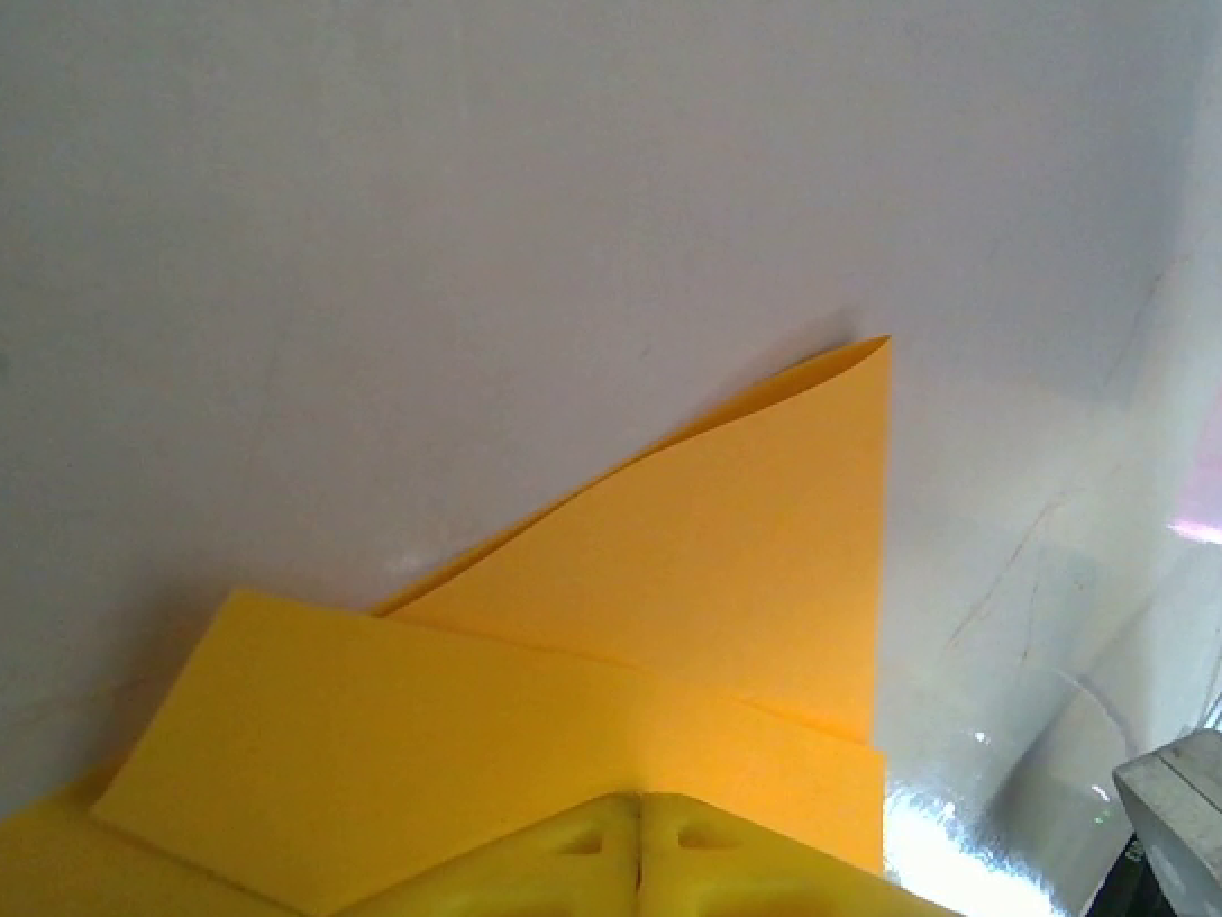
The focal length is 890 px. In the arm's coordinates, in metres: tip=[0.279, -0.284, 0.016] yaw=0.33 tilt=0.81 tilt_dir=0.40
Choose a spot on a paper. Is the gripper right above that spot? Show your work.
Paper: at (331, 754)
Spot straight below the gripper: (626, 832)
Error right in the image ≈ -0.031 m
Error up in the image ≈ 0.027 m
Image right, in the arm's axes = (cos(yaw), sin(yaw)) = (cos(0.33), sin(0.33)) = (0.946, 0.324)
Image up, in the arm's axes = (-sin(yaw), cos(yaw)) = (-0.324, 0.946)
Move = error right × image right + error up × image up = -0.031 × (0.946, 0.324) + 0.027 × (-0.324, 0.946) = (-0.038, 0.015) m
Goal = tip + move = (0.279, -0.284) + (-0.038, 0.015) = (0.241, -0.269) m
Length of the move = √((-0.038)² + 0.015²) = 0.041 m
Lined up (within 0.02 m)? 0.041 ≥ 0.02, so no
